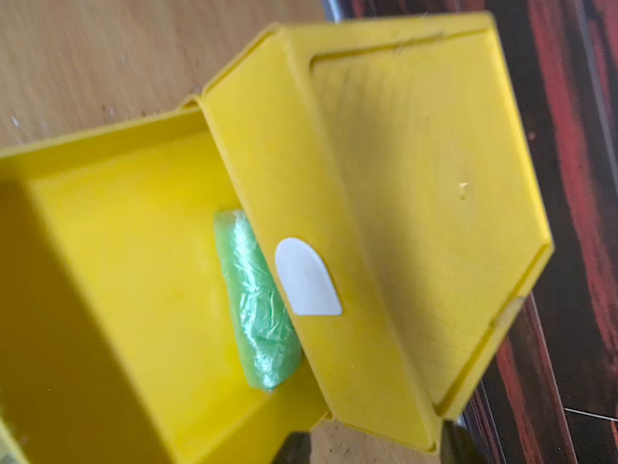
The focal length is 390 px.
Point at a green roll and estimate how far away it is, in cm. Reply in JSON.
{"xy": [268, 344], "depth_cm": 25.0}
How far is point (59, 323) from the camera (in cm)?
20.3
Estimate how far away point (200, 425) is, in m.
0.252
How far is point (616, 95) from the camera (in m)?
0.352
